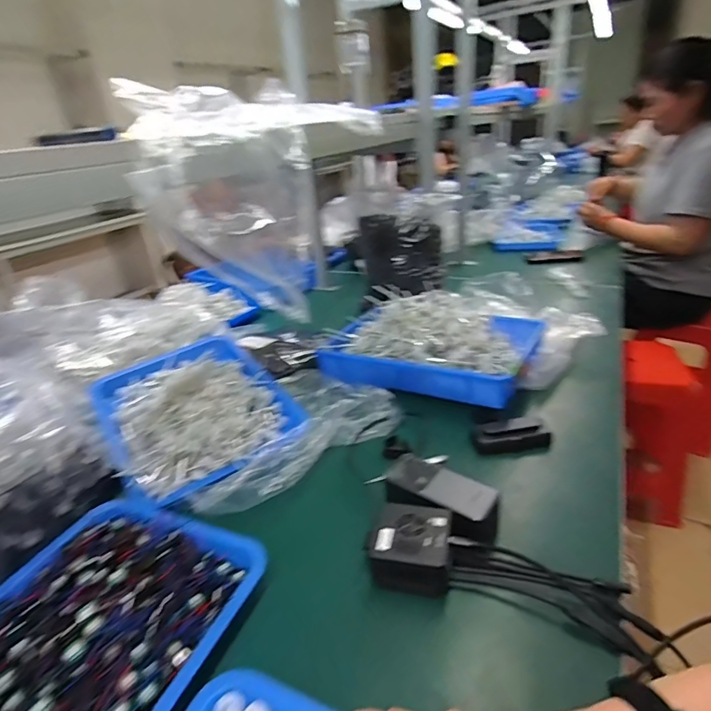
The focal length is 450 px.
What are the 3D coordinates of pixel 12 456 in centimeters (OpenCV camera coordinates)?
(-38.7, 11.4, 50.5)

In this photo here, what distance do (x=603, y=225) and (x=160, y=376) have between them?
1.436 metres

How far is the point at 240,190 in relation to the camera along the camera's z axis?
496 mm

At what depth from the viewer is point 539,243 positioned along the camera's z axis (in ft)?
4.859

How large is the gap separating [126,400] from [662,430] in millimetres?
1566

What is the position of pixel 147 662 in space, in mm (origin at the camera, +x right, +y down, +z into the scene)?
(-177, 261, 381)

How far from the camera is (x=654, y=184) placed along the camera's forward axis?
149.7 cm

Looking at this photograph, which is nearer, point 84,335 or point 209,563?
point 209,563

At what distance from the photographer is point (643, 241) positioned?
1422 mm

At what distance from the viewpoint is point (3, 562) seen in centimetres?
48.1

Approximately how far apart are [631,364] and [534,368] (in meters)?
0.772

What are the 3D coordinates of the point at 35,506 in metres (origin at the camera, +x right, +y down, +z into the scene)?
(-0.370, 0.174, 0.516)

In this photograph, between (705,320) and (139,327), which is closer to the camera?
(139,327)

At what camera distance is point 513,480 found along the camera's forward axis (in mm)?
609

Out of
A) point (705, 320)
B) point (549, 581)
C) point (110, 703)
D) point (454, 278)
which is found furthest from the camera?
point (705, 320)

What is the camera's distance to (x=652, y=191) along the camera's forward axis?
59.54 inches

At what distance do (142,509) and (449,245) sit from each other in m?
1.116

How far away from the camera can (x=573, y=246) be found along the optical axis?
1.745m

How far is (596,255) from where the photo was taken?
4.452 feet

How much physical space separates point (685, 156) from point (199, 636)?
1.732m

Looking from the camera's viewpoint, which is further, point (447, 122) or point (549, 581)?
point (447, 122)

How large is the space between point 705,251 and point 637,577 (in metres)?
0.984

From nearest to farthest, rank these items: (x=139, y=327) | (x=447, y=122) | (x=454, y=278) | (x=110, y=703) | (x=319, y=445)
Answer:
(x=110, y=703) < (x=319, y=445) < (x=139, y=327) < (x=454, y=278) < (x=447, y=122)
